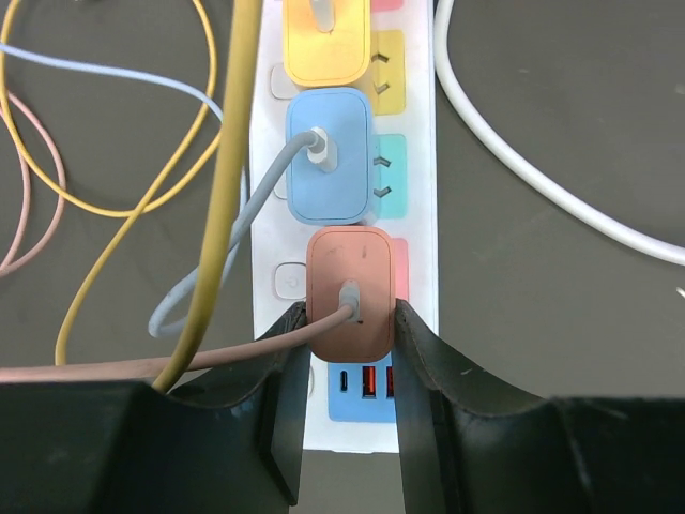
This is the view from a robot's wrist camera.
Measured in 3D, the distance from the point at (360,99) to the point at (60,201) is 7 inches.
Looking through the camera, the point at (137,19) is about 8 inches away.
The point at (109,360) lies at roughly 9 inches from the camera.
